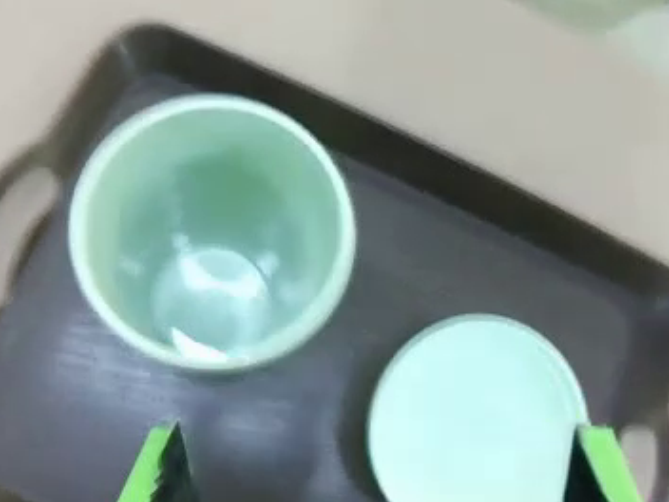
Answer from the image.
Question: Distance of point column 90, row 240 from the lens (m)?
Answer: 0.210

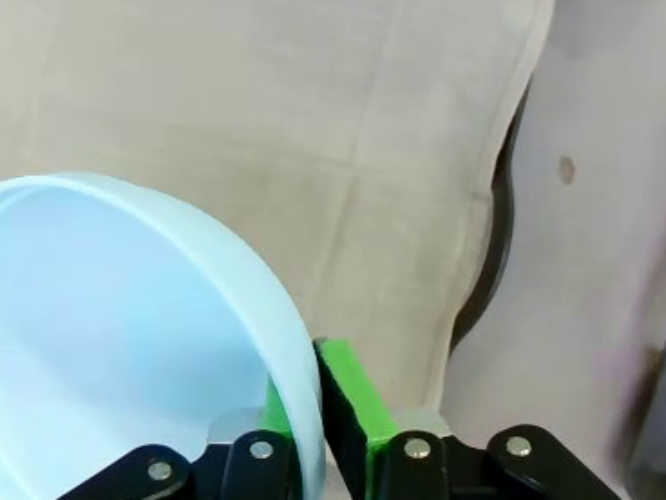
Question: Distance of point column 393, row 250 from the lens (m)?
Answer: 0.388

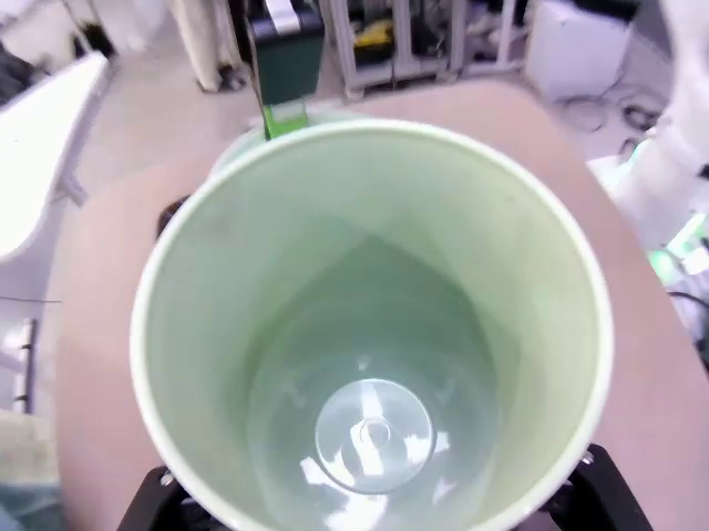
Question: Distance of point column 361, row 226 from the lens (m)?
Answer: 0.118

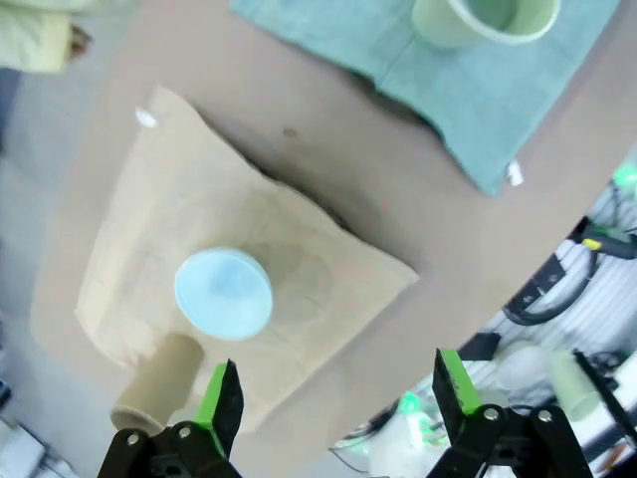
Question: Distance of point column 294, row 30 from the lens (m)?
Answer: 0.306

